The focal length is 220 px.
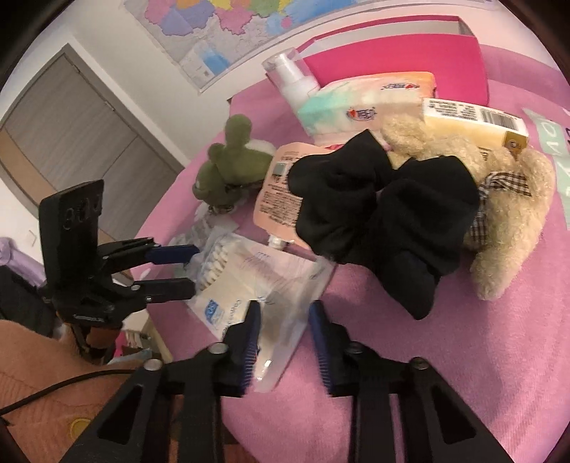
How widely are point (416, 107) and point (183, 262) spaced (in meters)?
0.253

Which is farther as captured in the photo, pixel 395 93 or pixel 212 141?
pixel 212 141

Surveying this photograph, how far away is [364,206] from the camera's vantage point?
89mm

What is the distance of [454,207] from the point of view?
0.061 m

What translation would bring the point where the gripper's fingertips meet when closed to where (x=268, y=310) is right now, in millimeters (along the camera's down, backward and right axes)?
(2, -5, -13)

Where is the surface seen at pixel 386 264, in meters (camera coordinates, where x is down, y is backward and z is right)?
(0.006, -0.081, 0.039)

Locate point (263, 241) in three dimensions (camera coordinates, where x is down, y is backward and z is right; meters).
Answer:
(-0.007, -0.185, -0.019)

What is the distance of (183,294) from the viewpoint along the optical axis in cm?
15.6

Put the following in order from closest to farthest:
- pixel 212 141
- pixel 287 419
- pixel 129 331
pixel 287 419
pixel 212 141
pixel 129 331

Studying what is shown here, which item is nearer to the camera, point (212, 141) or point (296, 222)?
point (296, 222)

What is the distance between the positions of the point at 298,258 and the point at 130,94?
1549 mm

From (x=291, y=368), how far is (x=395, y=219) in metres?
0.097

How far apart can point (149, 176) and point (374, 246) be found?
151.4 centimetres

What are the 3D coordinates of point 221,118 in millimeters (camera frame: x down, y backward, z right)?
(-523, -734, -259)

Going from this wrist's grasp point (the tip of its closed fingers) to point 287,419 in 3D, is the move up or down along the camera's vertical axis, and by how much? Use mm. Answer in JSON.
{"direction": "down", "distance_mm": 57}

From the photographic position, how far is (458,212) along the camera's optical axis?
6.1 centimetres

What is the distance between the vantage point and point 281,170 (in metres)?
0.160

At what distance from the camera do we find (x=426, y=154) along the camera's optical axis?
0.091 m

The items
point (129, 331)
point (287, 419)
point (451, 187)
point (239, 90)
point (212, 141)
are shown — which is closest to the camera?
point (451, 187)

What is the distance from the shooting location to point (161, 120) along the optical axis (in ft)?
3.261

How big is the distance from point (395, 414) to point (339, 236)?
97 mm

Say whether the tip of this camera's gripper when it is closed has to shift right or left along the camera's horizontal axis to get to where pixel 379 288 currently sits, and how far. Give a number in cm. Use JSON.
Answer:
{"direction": "right", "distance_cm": 5.1}

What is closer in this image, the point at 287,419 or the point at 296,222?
the point at 287,419

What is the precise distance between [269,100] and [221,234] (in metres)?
0.452

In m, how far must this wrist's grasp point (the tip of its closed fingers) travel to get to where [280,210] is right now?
0.073

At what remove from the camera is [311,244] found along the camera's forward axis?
0.133 m

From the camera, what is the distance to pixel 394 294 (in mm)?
90
